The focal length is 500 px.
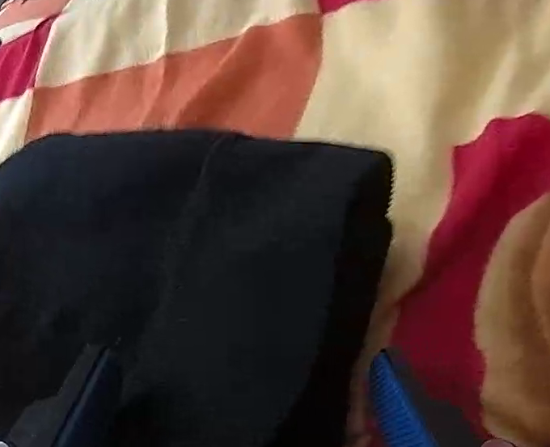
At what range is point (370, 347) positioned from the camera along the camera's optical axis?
0.152 metres

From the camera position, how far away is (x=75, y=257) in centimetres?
16.0

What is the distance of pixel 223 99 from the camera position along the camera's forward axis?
0.268 meters

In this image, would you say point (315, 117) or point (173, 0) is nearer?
point (315, 117)

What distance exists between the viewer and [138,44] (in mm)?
329

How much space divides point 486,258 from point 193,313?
3.75 inches

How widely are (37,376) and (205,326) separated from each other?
6.6 cm

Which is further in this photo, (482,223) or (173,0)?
(173,0)

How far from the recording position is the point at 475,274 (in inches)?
6.01

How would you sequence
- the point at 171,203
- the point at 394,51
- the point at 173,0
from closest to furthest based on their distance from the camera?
the point at 171,203 → the point at 394,51 → the point at 173,0

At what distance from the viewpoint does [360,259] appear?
141 mm

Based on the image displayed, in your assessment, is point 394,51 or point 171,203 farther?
point 394,51

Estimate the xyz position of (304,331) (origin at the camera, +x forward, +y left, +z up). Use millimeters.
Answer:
(120, -7, -26)

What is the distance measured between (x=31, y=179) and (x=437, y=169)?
0.161 m

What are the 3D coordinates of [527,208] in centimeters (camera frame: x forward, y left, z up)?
(15.5, -8.6, 0.5)

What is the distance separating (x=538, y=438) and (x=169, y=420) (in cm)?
9.8

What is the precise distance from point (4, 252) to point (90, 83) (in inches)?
8.06

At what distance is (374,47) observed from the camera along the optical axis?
0.774 ft

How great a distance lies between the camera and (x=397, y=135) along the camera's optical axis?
20.4cm

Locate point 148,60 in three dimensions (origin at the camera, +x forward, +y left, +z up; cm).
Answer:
(32.4, 8.6, 11.3)

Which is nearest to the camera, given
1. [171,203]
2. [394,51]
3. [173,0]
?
[171,203]

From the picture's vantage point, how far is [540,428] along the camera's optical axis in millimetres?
113

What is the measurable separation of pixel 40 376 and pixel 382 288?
11.7cm
